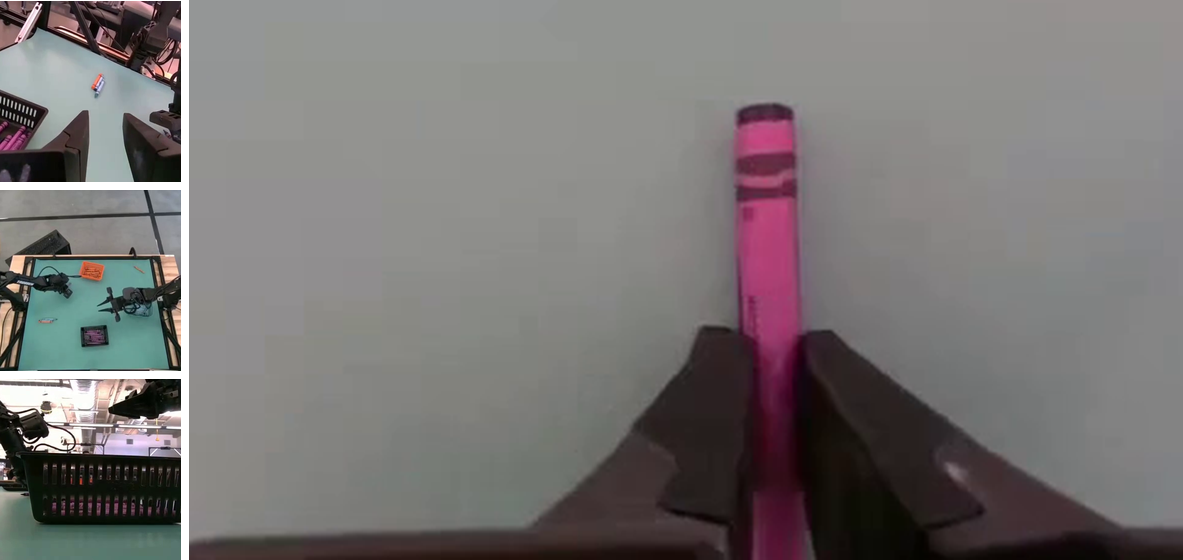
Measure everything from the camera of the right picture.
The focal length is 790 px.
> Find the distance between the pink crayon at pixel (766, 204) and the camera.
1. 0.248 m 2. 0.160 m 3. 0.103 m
3
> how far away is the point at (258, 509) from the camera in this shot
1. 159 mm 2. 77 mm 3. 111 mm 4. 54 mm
3
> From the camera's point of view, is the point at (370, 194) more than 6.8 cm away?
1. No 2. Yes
2
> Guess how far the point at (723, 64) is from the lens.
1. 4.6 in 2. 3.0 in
1
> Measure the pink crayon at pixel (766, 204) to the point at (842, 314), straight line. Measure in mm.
20 mm
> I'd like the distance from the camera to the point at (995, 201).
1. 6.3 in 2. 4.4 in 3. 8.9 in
2
